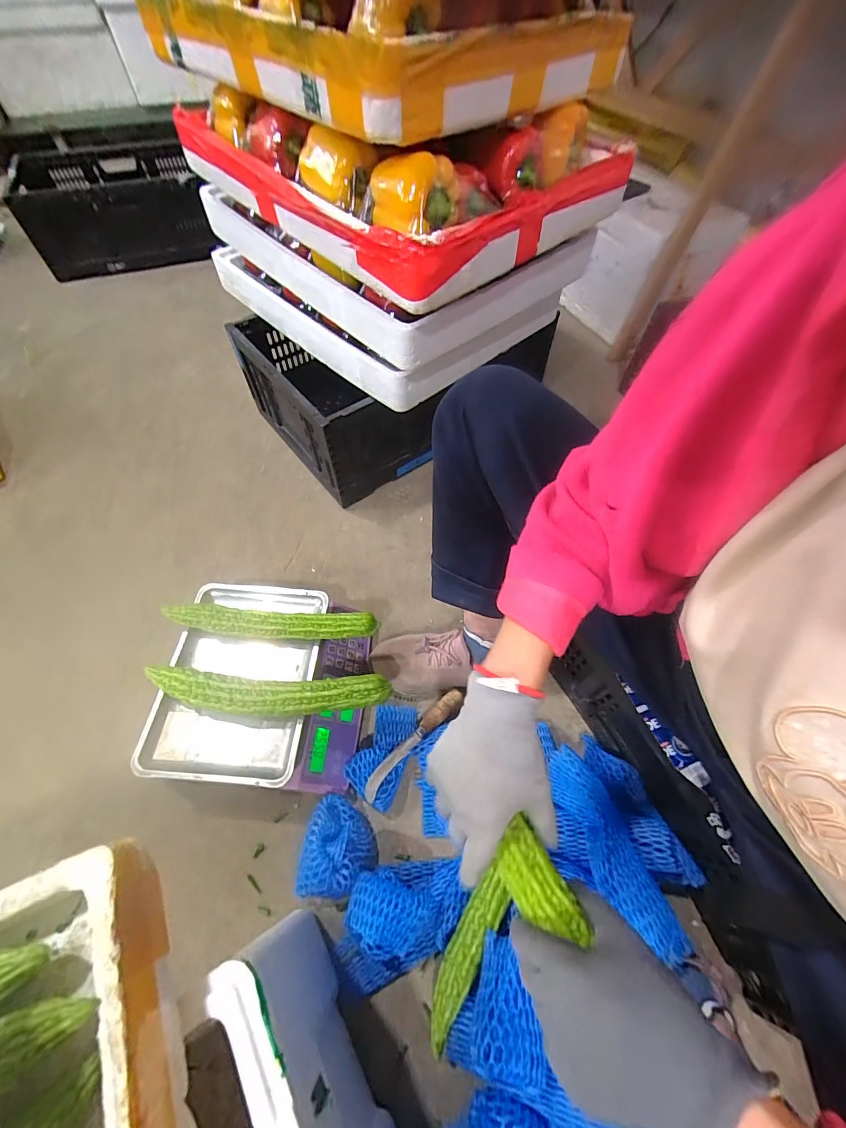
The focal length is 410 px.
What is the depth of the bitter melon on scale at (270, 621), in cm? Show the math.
Endpoints: (168, 618), (377, 629)
Actual span ≈ 30.0 cm
Span in the image = √((377 − 168)² + (629 − 618)²) = 209 px
Depth = focal length × actual span / span in the image = 410 × 30.0 / 209 = 58.9 cm
